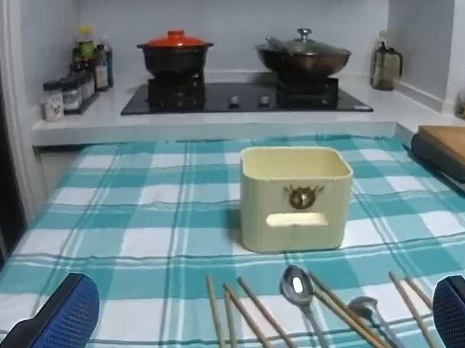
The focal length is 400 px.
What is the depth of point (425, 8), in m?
1.251
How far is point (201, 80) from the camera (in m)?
1.288
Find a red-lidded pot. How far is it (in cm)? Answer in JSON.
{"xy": [175, 55], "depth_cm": 117.1}
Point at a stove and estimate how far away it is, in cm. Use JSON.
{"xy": [160, 96], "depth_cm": 118.8}
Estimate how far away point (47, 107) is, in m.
0.984
